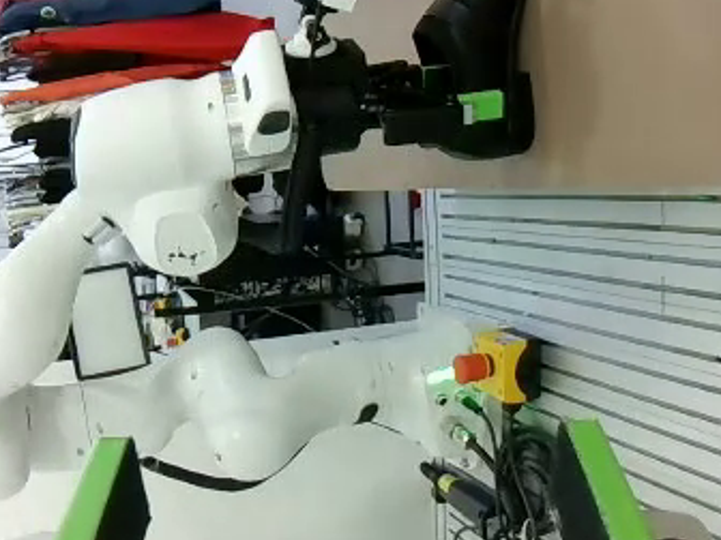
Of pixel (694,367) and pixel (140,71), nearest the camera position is pixel (694,367).
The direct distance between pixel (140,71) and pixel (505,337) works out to one hundred forty-eight centimetres.
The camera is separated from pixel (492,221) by one hundred four centimetres.
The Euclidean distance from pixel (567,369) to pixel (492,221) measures twenty-three centimetres.
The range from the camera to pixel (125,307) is one hundred twenty-seven centimetres.
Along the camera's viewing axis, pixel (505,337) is ninety-eight centimetres out.
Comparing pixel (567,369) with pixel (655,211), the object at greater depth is pixel (567,369).
